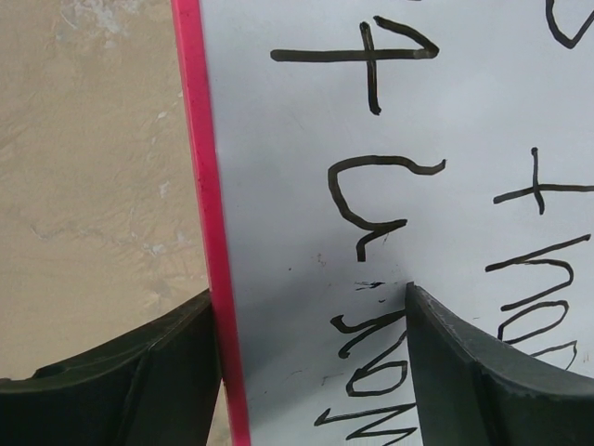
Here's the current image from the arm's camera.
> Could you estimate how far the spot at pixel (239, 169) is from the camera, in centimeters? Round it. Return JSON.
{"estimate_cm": 11}
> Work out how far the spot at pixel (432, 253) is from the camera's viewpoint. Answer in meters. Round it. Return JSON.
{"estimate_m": 0.15}
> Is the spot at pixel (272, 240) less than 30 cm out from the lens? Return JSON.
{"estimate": true}
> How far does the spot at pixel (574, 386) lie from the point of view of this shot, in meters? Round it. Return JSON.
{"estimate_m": 0.06}
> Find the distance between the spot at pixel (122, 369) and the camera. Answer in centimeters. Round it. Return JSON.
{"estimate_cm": 8}
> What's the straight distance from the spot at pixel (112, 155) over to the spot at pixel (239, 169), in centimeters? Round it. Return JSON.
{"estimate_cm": 22}
